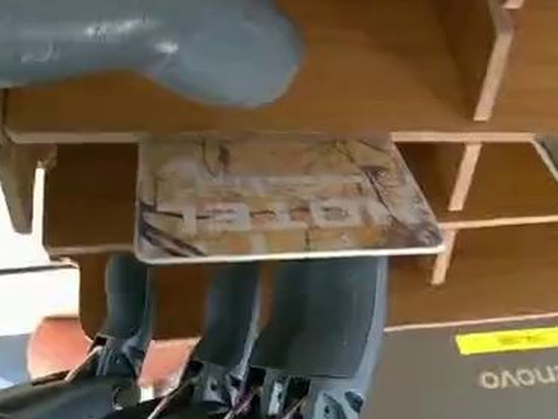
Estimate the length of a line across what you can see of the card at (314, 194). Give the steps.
Physical size ≈ 5.3 cm
Edges: (135, 201), (420, 191)
Size in pixels = √((420 − 135)² + (201 − 191)²) = 285 px
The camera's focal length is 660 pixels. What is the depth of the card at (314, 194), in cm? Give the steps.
Depth = focal length × physical size ÷ size in pixels = 660 × 5.3 ÷ 285 = 12.3 cm
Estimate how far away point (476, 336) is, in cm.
37.3
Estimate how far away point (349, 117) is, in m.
0.14
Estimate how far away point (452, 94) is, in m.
0.15
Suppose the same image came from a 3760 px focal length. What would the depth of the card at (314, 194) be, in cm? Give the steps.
Depth = focal length × physical size ÷ size in pixels = 3760 × 5.3 ÷ 285 = 69.9 cm
